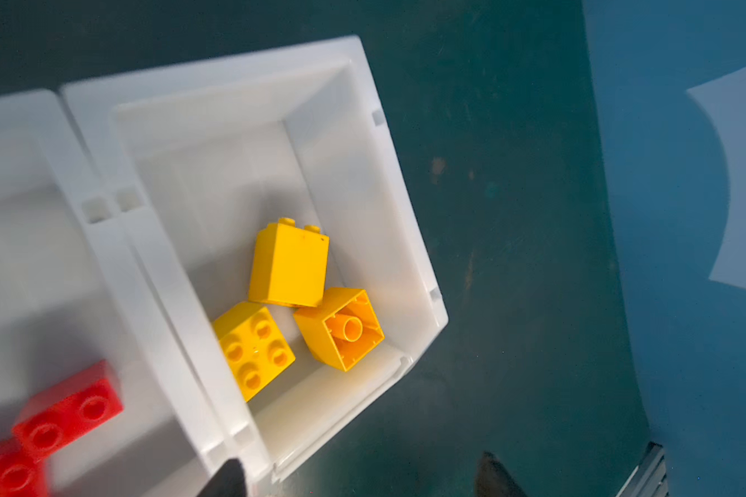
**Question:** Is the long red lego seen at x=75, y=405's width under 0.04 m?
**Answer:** Yep

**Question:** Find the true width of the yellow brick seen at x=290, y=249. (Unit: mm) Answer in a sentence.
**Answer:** The true width of the yellow brick seen at x=290, y=249 is 41 mm.

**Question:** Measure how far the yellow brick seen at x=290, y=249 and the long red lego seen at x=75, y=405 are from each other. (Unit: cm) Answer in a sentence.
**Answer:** Between the yellow brick seen at x=290, y=249 and the long red lego seen at x=75, y=405, the distance is 10.9 cm.

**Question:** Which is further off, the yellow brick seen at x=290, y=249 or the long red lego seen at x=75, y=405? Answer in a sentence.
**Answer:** Given the yellow brick seen at x=290, y=249 and the long red lego seen at x=75, y=405, the farther one from the lens is the yellow brick.

